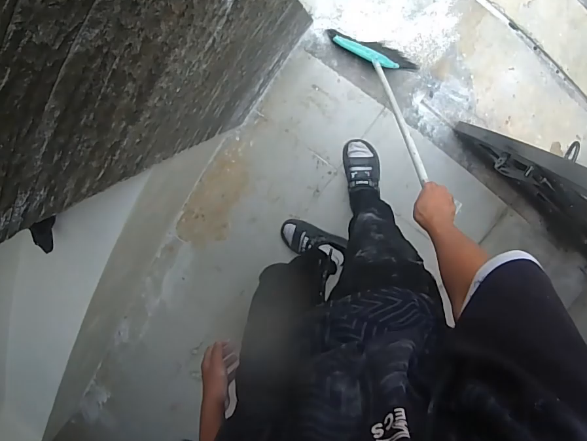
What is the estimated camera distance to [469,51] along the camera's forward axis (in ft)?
4.00

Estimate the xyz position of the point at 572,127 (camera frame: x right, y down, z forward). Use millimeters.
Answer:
(1084, -332, 1257)

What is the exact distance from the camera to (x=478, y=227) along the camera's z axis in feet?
4.47

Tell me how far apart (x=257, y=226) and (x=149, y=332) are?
89.5 cm

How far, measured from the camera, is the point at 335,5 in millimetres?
1212

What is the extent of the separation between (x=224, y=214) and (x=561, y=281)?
1.42m

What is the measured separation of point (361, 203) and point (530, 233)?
26.12 inches

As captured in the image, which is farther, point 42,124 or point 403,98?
point 403,98

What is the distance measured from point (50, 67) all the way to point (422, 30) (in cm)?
124.5

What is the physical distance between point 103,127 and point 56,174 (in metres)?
0.09

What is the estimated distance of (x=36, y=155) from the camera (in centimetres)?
35.7

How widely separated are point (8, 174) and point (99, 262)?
2.106 ft

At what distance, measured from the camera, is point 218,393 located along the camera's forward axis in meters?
0.64

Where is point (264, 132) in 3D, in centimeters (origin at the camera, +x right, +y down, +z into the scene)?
(-10.0, -30.6, 137.5)

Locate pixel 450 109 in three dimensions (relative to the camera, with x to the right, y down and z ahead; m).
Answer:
(0.536, -0.370, 1.256)

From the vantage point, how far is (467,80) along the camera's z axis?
123.5cm

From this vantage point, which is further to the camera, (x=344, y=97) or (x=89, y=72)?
(x=344, y=97)

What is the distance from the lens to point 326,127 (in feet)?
4.30

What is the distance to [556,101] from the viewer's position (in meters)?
1.24

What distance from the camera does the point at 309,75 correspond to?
1287 millimetres
